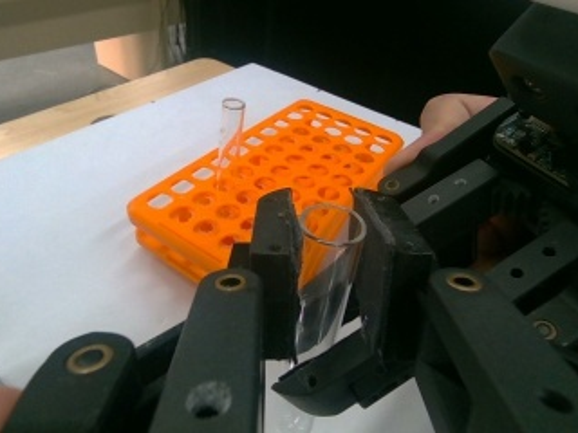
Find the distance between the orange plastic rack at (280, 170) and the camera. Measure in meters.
0.323 meters
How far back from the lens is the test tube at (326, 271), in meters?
0.088 meters
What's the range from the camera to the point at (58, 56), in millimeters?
2099 millimeters
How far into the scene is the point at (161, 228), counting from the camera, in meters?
0.257 meters
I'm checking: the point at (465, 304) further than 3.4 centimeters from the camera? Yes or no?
Yes
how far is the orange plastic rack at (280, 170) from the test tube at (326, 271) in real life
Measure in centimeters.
24.1 centimeters
